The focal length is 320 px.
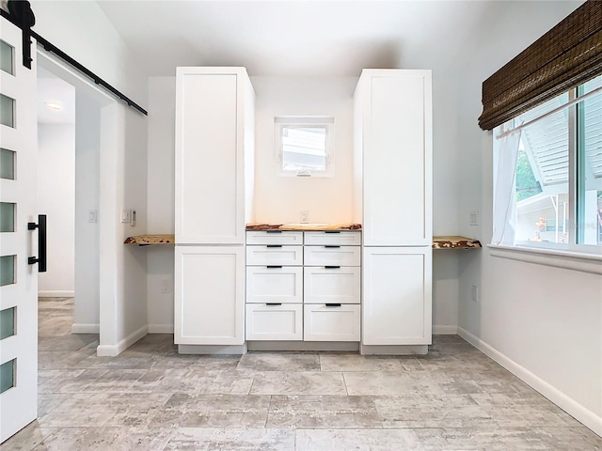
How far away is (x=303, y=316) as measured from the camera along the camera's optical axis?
8.19ft

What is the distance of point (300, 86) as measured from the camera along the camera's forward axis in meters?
2.98

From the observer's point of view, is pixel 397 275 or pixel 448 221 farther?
pixel 448 221

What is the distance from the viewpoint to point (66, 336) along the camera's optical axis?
2879 mm

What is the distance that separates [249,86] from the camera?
2.66 m

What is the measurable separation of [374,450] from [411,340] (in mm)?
1142

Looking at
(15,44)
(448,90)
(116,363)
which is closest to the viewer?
(15,44)

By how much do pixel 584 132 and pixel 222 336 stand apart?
263cm

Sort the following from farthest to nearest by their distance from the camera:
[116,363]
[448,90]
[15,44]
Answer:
1. [448,90]
2. [116,363]
3. [15,44]

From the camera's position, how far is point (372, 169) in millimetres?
2424

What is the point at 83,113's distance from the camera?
2.88 m

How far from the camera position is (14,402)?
1534 mm

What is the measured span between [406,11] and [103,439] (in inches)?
126

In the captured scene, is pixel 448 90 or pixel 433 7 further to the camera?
pixel 448 90

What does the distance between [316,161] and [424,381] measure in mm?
2003

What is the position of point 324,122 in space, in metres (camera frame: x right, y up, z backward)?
(0.22, 0.97, -3.05)

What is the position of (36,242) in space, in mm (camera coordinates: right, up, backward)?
(-1356, -89, -1654)

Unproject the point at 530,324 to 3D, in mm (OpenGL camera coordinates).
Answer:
(1433, -621, -2021)

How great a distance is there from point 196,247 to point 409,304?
1.67 meters

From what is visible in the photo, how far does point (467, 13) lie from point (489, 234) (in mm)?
1657

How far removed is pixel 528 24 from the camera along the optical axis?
82.0 inches

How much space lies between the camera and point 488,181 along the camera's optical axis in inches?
97.5

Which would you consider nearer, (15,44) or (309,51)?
(15,44)
